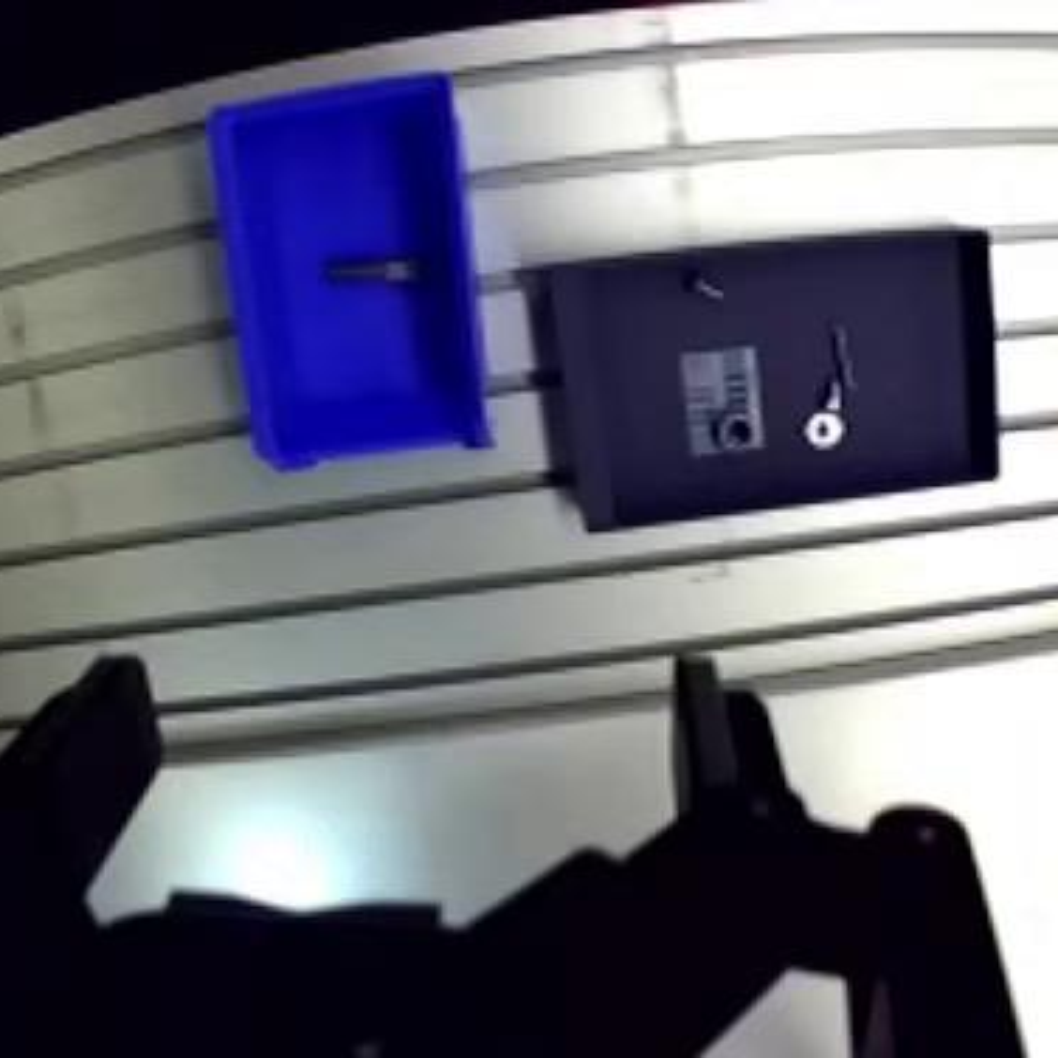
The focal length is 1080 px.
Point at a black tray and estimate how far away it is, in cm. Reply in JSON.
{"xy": [654, 322], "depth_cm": 50.4}
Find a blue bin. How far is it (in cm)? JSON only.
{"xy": [339, 167], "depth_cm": 47.5}
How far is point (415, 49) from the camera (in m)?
0.462
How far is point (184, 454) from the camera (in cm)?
52.1
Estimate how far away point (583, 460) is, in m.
0.502
